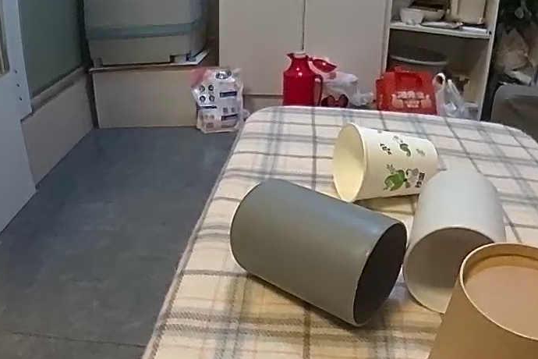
If you listed the objects in the order a Hebrew reader scans a line, which comes last, the white cup near (372,165) or the tan cardboard cup near (519,323)? Format: JSON
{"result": "the white cup"}
If the tan cardboard cup near (519,323) were pulled directly toward the dark grey cup near (329,252), would it move to the left or right in the image? Format: JSON
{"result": "left"}
To drag the white cup near (372,165) toward the centre of the photo, which way should it be pulled, left or right? Format: JSON
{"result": "left"}
